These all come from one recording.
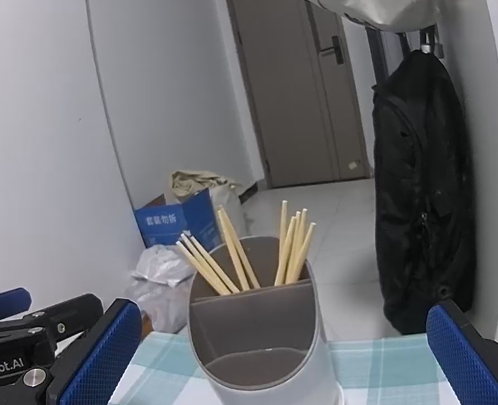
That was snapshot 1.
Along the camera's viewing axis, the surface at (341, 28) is 217.4 centimetres out.
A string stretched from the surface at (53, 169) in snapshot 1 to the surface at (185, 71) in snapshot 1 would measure 116.7 centimetres.
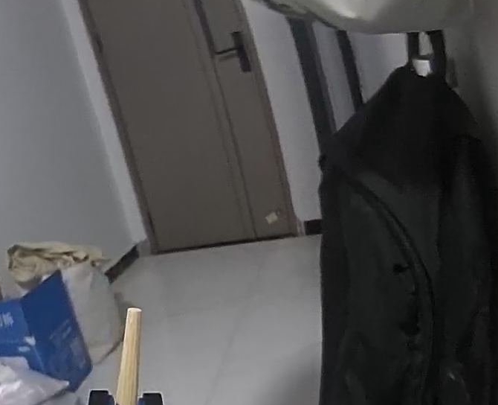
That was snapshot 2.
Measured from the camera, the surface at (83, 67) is 230.8 centimetres away.
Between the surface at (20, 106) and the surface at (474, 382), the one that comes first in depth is the surface at (474, 382).
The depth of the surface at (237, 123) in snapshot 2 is 232.8 centimetres.
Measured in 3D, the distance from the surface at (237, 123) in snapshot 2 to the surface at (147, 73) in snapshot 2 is 53.6 centimetres.
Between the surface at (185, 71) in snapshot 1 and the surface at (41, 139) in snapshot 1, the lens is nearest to the surface at (41, 139) in snapshot 1.
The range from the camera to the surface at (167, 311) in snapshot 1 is 116.3 centimetres.
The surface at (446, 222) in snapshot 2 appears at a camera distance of 28.2 centimetres.
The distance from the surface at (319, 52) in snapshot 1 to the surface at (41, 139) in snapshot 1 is 195.1 centimetres.
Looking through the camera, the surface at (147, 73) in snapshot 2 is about 232.3 centimetres away.
